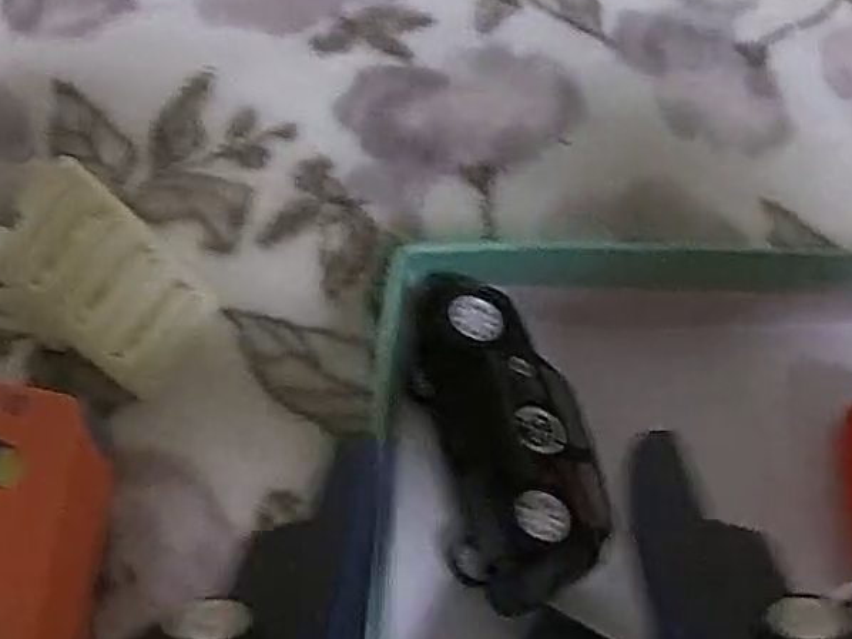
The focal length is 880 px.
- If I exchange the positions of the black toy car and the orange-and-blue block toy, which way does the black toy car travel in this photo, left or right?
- Left.
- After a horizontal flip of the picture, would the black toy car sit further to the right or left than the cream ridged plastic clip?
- Left.
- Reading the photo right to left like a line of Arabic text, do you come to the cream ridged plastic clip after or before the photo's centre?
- After.
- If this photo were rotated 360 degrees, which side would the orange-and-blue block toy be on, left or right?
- Left.
